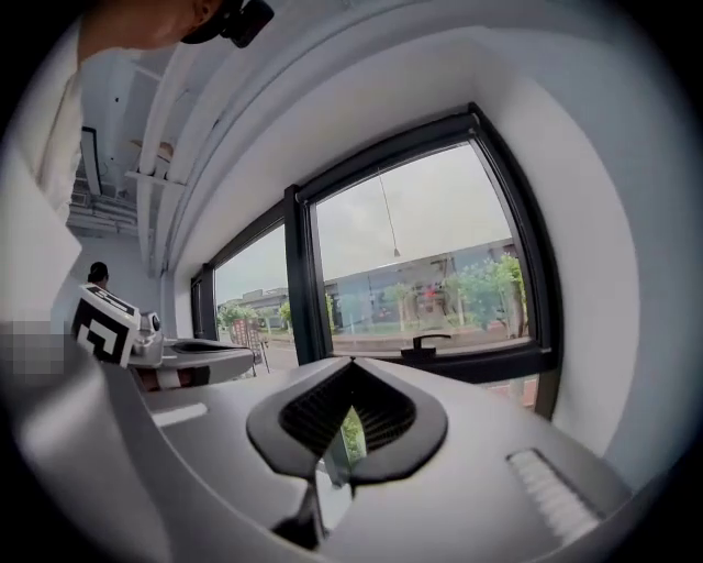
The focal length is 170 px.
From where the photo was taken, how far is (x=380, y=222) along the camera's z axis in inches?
23.70

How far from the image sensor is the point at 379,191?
0.607 metres

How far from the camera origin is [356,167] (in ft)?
2.007

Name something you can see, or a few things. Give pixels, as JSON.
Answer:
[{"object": "cord", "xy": [397, 253]}]

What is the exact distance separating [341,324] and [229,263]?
121.6 cm

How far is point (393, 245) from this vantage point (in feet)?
1.886

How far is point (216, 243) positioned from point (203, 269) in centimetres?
64.9

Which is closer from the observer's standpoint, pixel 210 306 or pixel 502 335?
pixel 502 335

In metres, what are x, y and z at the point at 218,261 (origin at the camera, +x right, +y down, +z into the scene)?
(-1.286, -0.144, 1.337)

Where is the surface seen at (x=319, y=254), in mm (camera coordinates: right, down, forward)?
(-146, -96, 722)

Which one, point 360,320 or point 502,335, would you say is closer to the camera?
point 502,335

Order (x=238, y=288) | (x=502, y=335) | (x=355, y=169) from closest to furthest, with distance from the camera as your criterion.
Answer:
(x=502, y=335)
(x=355, y=169)
(x=238, y=288)

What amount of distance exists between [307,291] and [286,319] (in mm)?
256

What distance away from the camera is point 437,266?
1.644 ft

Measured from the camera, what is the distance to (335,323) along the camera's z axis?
0.679m

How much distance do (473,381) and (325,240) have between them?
75.1 centimetres

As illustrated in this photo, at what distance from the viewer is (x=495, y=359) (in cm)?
34.5

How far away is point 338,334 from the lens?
66.9cm
